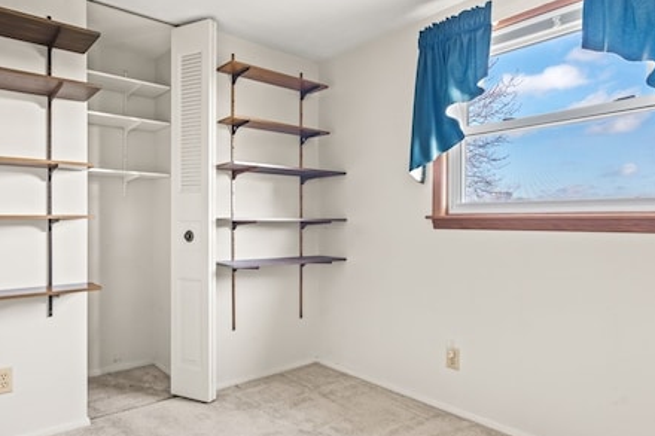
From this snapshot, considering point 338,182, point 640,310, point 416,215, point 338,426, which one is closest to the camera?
point 640,310

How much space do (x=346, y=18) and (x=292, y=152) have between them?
1.05 m

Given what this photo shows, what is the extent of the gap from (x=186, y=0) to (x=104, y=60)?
104 cm

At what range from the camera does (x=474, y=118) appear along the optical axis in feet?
9.22

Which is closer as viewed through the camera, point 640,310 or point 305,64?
point 640,310

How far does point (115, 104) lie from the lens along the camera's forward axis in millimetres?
3441

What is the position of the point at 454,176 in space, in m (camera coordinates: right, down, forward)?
(0.76, -0.25, 2.86)

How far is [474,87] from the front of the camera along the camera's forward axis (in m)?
2.61

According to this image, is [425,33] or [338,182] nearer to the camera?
[425,33]

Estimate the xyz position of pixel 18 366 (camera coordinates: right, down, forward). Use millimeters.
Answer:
(-1585, 764, 2300)

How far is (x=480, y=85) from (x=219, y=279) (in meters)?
2.03

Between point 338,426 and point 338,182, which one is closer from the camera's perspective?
point 338,426

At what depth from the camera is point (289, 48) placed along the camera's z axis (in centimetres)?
346

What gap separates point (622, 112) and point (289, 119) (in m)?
2.17

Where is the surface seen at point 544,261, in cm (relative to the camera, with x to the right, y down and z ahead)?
(109, 22, 239)

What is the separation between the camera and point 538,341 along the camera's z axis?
2401 mm

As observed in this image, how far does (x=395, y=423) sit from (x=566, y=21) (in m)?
2.28

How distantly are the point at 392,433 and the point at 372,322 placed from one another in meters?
0.91

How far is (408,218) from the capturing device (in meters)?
3.06

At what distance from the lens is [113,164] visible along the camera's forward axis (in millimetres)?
3450

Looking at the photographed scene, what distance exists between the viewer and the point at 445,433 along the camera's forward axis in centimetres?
248

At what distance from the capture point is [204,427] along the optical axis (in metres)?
2.50

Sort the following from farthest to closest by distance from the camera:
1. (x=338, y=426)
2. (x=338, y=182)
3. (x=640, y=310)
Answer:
1. (x=338, y=182)
2. (x=338, y=426)
3. (x=640, y=310)
